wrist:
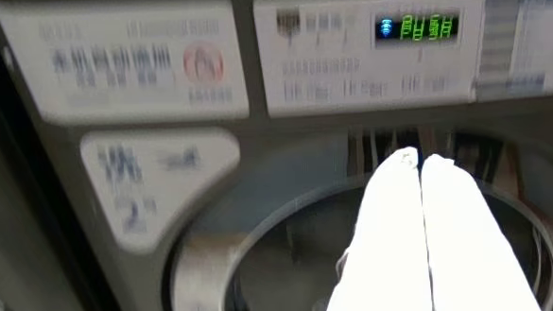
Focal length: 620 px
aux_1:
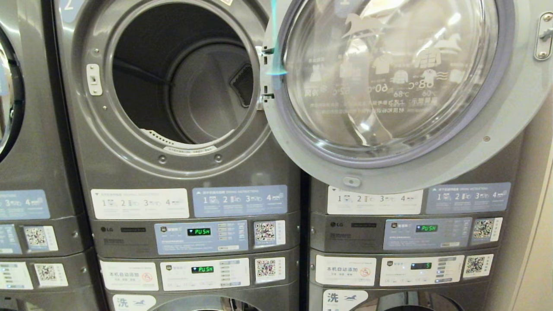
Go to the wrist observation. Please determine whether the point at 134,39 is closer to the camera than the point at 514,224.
yes
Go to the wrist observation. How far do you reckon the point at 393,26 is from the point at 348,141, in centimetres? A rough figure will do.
13 cm
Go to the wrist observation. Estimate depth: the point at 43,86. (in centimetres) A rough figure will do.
57 cm
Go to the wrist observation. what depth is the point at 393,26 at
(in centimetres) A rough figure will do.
51 cm
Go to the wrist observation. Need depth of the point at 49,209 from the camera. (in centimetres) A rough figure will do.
72 cm
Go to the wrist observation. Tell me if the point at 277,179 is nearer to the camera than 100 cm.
yes
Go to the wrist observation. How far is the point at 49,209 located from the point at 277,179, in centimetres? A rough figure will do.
27 cm
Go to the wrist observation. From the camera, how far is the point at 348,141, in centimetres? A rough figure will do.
60 cm
